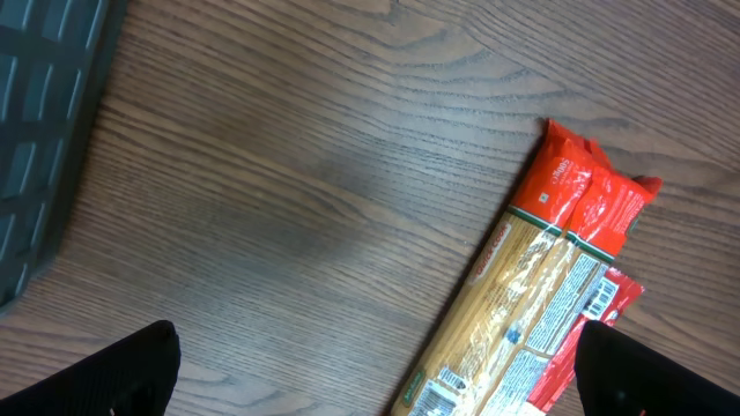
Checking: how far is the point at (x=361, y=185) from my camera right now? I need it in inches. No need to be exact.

10in

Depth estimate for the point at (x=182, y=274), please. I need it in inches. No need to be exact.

10in

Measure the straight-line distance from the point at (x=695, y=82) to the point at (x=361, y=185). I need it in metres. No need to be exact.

0.25m

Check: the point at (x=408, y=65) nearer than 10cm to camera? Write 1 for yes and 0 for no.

0

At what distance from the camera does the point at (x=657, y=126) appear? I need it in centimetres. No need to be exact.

27cm

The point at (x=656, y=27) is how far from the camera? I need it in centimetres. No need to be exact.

26cm

